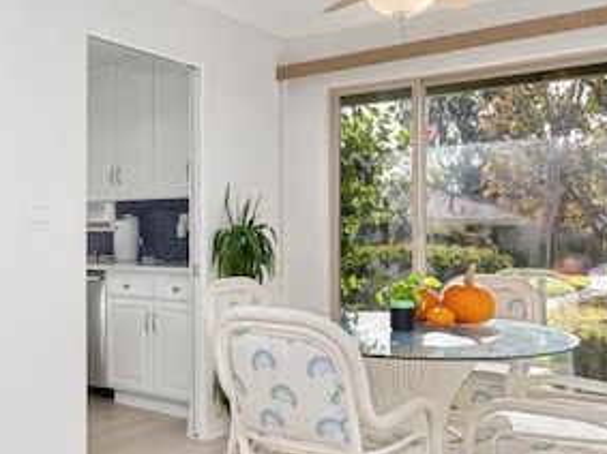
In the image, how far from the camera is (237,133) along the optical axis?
4375 millimetres

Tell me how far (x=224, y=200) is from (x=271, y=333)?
89.6 inches

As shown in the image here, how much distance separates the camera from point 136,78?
5.05 metres

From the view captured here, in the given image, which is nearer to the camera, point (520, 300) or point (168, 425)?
point (520, 300)

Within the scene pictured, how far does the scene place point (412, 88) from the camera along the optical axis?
4508 millimetres

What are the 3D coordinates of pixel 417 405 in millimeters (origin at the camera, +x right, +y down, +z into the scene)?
(347, 556, 2300)

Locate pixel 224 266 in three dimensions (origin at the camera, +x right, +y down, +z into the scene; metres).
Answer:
(-0.47, 0.23, 4.18)

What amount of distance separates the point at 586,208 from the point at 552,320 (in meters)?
0.63

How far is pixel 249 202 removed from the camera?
447cm

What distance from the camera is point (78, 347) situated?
326 cm

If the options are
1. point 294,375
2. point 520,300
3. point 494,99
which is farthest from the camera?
point 494,99

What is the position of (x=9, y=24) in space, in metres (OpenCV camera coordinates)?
(-1.25, -0.86, 2.94)

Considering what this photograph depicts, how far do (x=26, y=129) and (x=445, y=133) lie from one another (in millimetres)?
2484

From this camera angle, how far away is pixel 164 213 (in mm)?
5330

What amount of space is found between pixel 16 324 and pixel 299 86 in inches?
102

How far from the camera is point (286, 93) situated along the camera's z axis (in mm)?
4861

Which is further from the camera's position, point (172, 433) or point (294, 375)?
point (172, 433)

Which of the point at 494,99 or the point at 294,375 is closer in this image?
the point at 294,375

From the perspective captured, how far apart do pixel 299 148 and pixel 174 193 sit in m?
0.91

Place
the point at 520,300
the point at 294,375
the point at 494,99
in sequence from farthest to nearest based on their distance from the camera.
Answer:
1. the point at 494,99
2. the point at 520,300
3. the point at 294,375

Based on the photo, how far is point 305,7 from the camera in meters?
4.33

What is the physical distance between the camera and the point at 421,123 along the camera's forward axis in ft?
14.7

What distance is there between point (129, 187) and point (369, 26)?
2012mm
